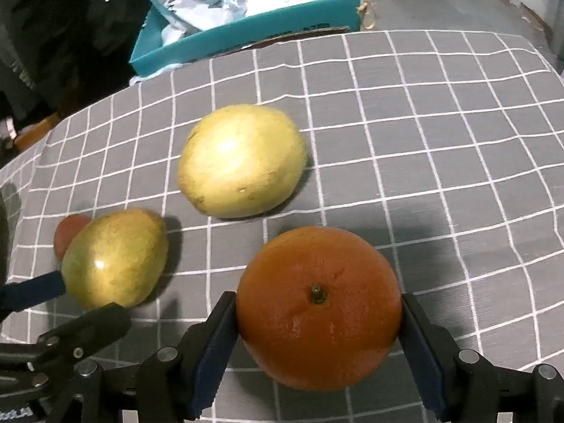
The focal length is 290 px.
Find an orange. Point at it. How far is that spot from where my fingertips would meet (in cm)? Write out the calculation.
Where the fingertips would meet: pixel (320, 305), depth: about 12.9 cm
Orange: pixel (318, 297), depth: about 8.8 cm
Forward = object depth - fingertip depth = 8.8 - 12.9 = -4.1 cm
Right of the fingertips: about -0.1 cm
Down from the fingertips: about -1.4 cm
Total distance = sqrt(forward^2 + right^2 + down^2) = sqrt((-4.1)^2 + (-0.1)^2 + (-1.4)^2) = 4.3 cm
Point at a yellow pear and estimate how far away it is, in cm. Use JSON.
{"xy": [242, 162], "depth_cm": 14.4}
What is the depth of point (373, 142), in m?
0.201
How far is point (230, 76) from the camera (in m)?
0.219
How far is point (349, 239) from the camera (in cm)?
10.7
